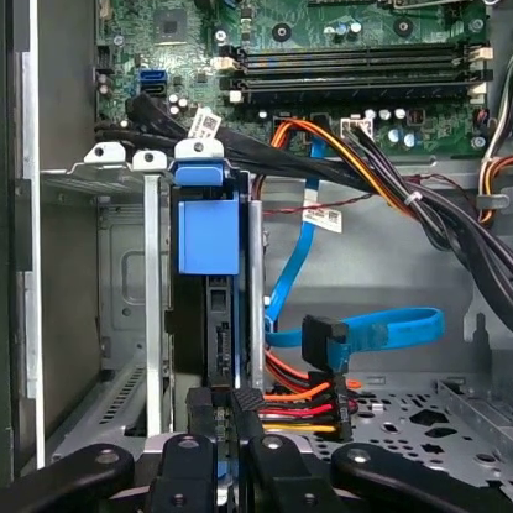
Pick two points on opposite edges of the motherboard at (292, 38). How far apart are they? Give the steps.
True size ~ 24.4 cm
Opposite edges: (98, 38), (486, 38)
Apparent size = 486 - 98 = 388 px
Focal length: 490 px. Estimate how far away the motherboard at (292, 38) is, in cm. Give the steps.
Distance = focal length * true size / apparent size = 490 * 24.4 / 388 = 30.8 cm
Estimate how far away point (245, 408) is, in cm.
14.3
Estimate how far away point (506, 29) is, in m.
0.308
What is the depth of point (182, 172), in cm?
17.1
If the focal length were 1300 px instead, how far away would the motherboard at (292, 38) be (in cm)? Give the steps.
Distance = focal length * true size / apparent size = 1300 * 24.4 / 388 = 81.8 cm
